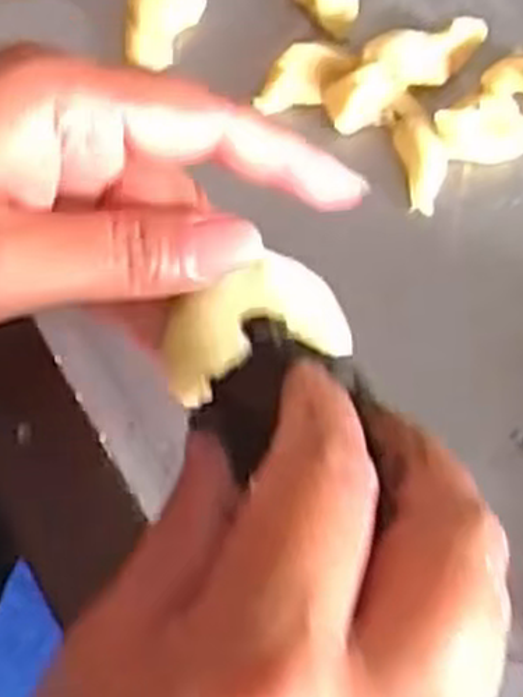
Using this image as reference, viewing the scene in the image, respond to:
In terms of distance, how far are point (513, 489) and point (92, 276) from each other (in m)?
0.14

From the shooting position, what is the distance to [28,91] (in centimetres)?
24.4

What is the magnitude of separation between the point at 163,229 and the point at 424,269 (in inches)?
4.30

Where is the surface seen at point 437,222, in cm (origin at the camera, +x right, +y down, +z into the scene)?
(5.7, -4.1, 35.0)

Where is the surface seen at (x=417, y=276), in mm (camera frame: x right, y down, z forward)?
(50, -23, 345)

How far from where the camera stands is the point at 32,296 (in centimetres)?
25.3

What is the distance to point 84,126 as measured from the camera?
25.0 cm

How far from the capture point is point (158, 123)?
0.26 metres

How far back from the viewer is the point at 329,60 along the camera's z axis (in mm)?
353

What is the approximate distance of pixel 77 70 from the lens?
24.9 cm

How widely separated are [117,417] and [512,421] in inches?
4.68

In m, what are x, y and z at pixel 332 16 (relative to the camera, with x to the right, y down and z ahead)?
(0.024, -0.113, 0.365)

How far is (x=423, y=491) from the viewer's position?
223mm

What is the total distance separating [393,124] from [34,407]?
0.483ft

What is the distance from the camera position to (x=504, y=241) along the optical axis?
348mm

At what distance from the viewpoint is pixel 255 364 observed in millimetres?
268
